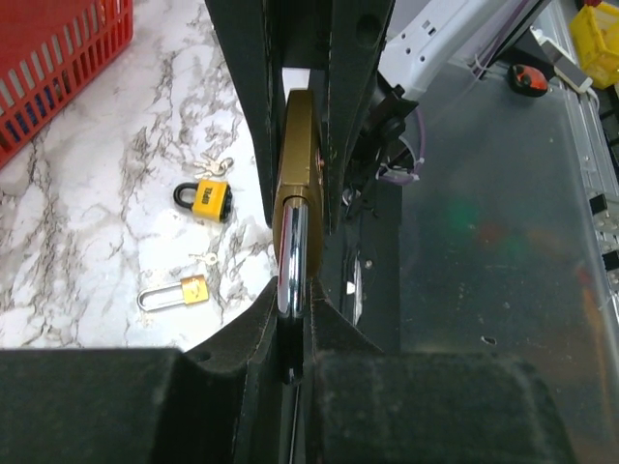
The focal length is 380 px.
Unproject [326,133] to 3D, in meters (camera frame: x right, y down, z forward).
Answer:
(0.005, -0.038, 0.138)

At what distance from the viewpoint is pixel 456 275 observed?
0.540 metres

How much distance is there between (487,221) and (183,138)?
47.1 centimetres

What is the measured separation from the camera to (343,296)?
18.98 inches

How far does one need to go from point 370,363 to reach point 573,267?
2.345 feet

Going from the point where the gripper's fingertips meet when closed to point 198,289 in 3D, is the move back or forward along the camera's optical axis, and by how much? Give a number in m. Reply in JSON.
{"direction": "forward", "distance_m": 0.277}

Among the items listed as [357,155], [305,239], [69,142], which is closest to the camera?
[305,239]

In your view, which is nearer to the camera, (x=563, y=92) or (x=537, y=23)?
(x=563, y=92)

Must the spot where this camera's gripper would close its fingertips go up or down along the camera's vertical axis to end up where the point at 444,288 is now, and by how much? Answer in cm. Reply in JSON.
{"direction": "down", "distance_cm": 5.3}

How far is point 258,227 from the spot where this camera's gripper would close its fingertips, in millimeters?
342

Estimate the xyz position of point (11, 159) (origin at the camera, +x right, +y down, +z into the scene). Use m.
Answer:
(-0.343, -0.089, 0.427)

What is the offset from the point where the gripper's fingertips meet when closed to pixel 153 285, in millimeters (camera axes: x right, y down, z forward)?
(-171, 36, 273)

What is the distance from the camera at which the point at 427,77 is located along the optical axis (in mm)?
426

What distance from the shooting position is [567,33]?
893 mm

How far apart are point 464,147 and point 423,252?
0.230 metres

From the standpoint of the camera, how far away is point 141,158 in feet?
1.560

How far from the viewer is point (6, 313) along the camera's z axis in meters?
0.372

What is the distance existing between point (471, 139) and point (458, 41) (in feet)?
0.951

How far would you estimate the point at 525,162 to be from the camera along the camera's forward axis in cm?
67.4

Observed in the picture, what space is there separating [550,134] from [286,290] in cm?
80.4

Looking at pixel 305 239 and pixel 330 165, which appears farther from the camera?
pixel 330 165

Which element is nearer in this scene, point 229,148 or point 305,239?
point 305,239

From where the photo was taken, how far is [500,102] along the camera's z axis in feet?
2.356

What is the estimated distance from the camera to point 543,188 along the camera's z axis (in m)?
0.661

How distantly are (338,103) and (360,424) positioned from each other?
11.8 cm

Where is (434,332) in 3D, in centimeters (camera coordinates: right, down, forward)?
(16.1, 12.5, 49.6)

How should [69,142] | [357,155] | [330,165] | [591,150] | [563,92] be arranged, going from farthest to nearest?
[563,92] > [591,150] > [357,155] > [69,142] > [330,165]
